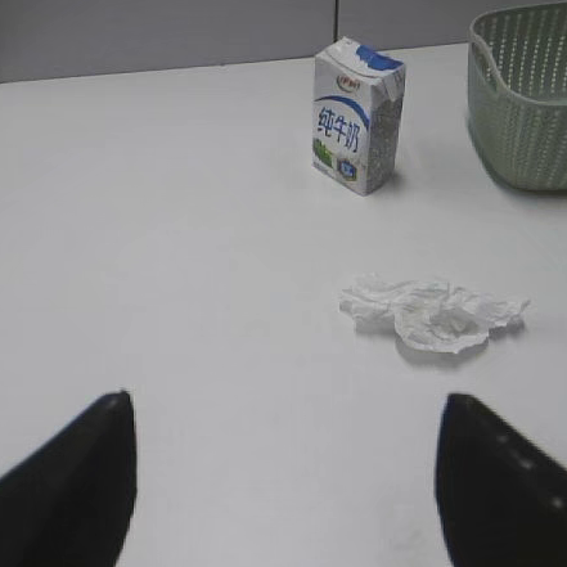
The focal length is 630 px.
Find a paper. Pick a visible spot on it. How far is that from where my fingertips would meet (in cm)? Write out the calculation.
Where the fingertips would meet: at (285, 443), depth: about 12.0 cm
Paper: at (437, 316), depth: about 42.2 cm
Forward = object depth - fingertip depth = 42.2 - 12.0 = 30.2 cm
Right of the fingertips: about 10.7 cm
Down from the fingertips: about -0.3 cm
Total distance = sqrt(forward^2 + right^2 + down^2) = sqrt(30.2^2 + 10.7^2 + (-0.3)^2) = 32.0 cm
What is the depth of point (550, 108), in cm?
44.6
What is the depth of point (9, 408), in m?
0.409
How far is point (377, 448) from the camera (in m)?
0.376
